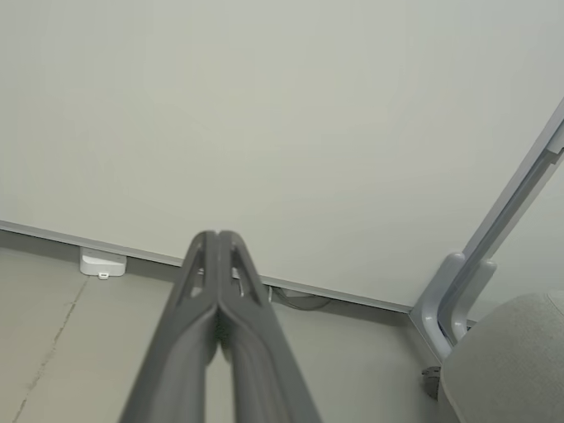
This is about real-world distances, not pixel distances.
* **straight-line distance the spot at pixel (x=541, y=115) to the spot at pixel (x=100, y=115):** 78.4 cm
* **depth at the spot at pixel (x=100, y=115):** 66.3 cm
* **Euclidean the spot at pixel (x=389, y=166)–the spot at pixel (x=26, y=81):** 65.6 cm
